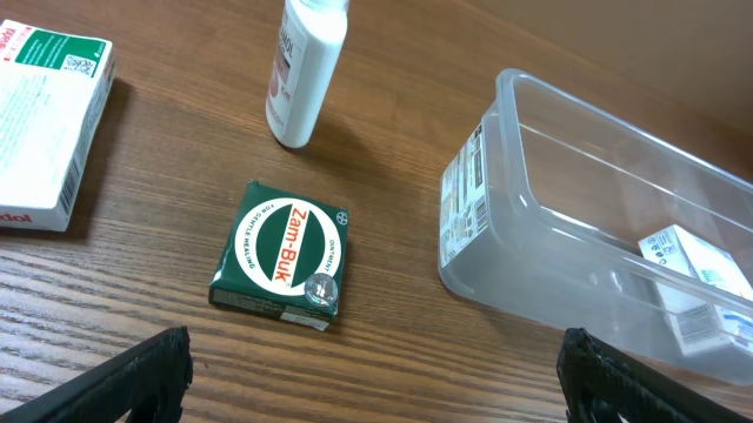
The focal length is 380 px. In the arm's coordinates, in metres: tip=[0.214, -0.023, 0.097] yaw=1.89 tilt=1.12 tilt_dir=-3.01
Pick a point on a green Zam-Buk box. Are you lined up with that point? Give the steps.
Green Zam-Buk box: pixel (278, 276)
Where the gripper would land if it went straight down: (286, 410)
Offset right in the image ≈ -0.018 m
Offset up in the image ≈ 0.055 m
Image right, in the arm's axes = (cos(yaw), sin(yaw)) = (cos(1.89), sin(1.89)) = (-0.314, 0.949)
Image up, in the arm's axes = (-sin(yaw), cos(yaw)) = (-0.949, -0.314)
Move = offset right × image right + offset up × image up = -0.018 × (-0.314, 0.949) + 0.055 × (-0.949, -0.314) = (-0.047, -0.034) m
Goal = tip + move = (0.214, -0.023) + (-0.047, -0.034) = (0.167, -0.057) m
Length of the move = √((-0.047)² + (-0.034)²) = 0.058 m
Lined up (within 0.02 m)? 0.058 ≥ 0.02, so no
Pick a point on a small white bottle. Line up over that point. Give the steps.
Small white bottle: pixel (301, 60)
Where the gripper would land if it went straight down: (286, 410)
Offset right in the image ≈ -0.030 m (measured parallel to the ground, though from here the point appears right of the landing spot)
Offset up in the image ≈ 0.163 m
Image right, in the arm's axes = (cos(yaw), sin(yaw)) = (cos(1.89), sin(1.89)) = (-0.314, 0.949)
Image up, in the arm's axes = (-sin(yaw), cos(yaw)) = (-0.949, -0.314)
Move = offset right × image right + offset up × image up = -0.030 × (-0.314, 0.949) + 0.163 × (-0.949, -0.314) = (-0.145, -0.080) m
Goal = tip + move = (0.214, -0.023) + (-0.145, -0.080) = (0.069, -0.103) m
Length of the move = √((-0.145)² + (-0.080)²) = 0.166 m
Lined up to begin with (within 0.02 m)? 0.166 ≥ 0.02, so no
